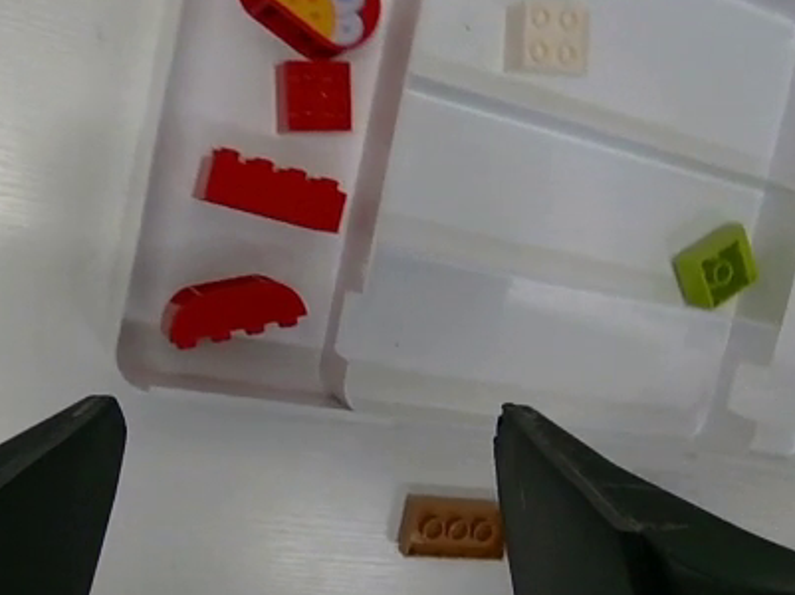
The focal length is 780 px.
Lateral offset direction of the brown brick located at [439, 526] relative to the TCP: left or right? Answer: right
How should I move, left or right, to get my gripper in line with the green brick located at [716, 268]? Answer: right
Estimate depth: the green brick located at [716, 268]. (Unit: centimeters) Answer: ~44.3 cm
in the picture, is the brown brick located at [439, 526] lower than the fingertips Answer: yes
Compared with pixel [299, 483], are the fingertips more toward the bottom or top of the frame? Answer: top
